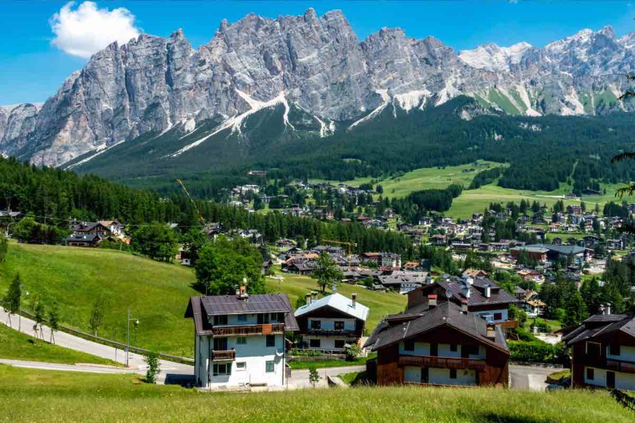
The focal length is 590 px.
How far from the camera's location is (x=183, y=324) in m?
77.5

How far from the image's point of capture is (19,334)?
209 feet

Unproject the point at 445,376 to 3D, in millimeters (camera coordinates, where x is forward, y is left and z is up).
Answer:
(44875, -9684, -12491)

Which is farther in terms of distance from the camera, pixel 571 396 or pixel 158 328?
pixel 158 328

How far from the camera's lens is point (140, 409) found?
2594 cm

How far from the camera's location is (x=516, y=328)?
252 ft

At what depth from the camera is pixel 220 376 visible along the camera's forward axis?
5138 cm

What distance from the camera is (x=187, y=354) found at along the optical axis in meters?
67.9

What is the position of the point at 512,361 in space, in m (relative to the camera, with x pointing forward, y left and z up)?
(58.50, -19.26, -14.82)

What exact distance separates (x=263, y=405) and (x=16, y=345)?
45.4 m

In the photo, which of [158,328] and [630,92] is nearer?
[630,92]

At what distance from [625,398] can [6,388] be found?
37999mm

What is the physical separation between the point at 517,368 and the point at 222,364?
27.8 metres

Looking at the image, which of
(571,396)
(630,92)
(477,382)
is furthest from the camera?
(477,382)

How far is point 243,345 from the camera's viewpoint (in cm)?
5259

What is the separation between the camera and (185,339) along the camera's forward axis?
7300cm

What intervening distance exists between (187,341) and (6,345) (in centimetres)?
2033

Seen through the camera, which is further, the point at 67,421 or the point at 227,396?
the point at 227,396

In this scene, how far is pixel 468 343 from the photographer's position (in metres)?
44.3

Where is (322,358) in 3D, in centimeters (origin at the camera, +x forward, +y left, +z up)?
(6412, -54, -1596)

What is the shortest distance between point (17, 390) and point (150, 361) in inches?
528

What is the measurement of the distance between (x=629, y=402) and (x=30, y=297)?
77.0 meters

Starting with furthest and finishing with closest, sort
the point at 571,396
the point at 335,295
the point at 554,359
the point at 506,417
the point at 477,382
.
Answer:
1. the point at 335,295
2. the point at 554,359
3. the point at 477,382
4. the point at 571,396
5. the point at 506,417
